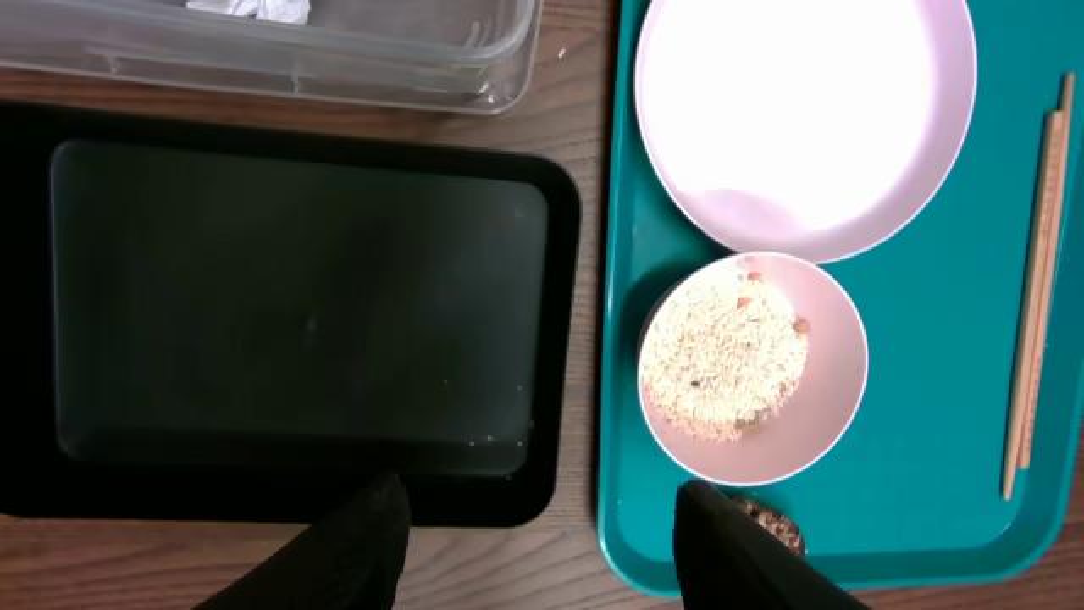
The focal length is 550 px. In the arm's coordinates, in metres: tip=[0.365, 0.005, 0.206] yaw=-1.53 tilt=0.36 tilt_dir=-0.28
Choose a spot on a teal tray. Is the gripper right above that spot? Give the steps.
Teal tray: at (908, 522)
Spot straight below the gripper: (497, 323)
Offset right in the image ≈ 0.265 m
Offset up in the image ≈ -0.132 m
Image right, in the arm's axes = (cos(yaw), sin(yaw)) = (cos(-1.53), sin(-1.53)) = (0.041, -0.999)
Image up, in the arm's axes = (-sin(yaw), cos(yaw)) = (0.999, 0.041)
Move = offset right × image right + offset up × image up = 0.265 × (0.041, -0.999) + (-0.132) × (0.999, 0.041) = (-0.121, -0.270) m
New position = tip + move = (0.365, 0.005) + (-0.121, -0.270) = (0.244, -0.265) m
Distance to move = √((-0.121)² + (-0.270)²) = 0.296 m
Lined up (within 0.02 m)? 0.296 ≥ 0.02, so no
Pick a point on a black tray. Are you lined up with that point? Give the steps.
Black tray: at (160, 431)
Spot straight below the gripper: (497, 323)
Offset right in the image ≈ -0.180 m
Offset up in the image ≈ -0.058 m
Image right, in the arm's axes = (cos(yaw), sin(yaw)) = (cos(-1.53), sin(-1.53)) = (0.041, -0.999)
Image up, in the arm's axes = (-sin(yaw), cos(yaw)) = (0.999, 0.041)
Move = offset right × image right + offset up × image up = -0.180 × (0.041, -0.999) + (-0.058) × (0.999, 0.041) = (-0.065, 0.177) m
New position = tip + move = (0.365, 0.005) + (-0.065, 0.177) = (0.300, 0.182) m
Distance to move = √((-0.065)² + 0.177²) = 0.189 m
Lined up (within 0.02 m)? 0.189 ≥ 0.02, so no
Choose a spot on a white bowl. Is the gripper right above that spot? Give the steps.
White bowl: at (807, 95)
Spot straight below the gripper: (497, 323)
Offset right in the image ≈ 0.169 m
Offset up in the image ≈ 0.126 m
Image right, in the arm's axes = (cos(yaw), sin(yaw)) = (cos(-1.53), sin(-1.53)) = (0.041, -0.999)
Image up, in the arm's axes = (-sin(yaw), cos(yaw)) = (0.999, 0.041)
Move = offset right × image right + offset up × image up = 0.169 × (0.041, -0.999) + 0.126 × (0.999, 0.041) = (0.133, -0.164) m
New position = tip + move = (0.365, 0.005) + (0.133, -0.164) = (0.498, -0.159) m
Distance to move = √(0.133² + (-0.164)²) = 0.211 m
Lined up (within 0.02 m)? 0.211 ≥ 0.02, so no
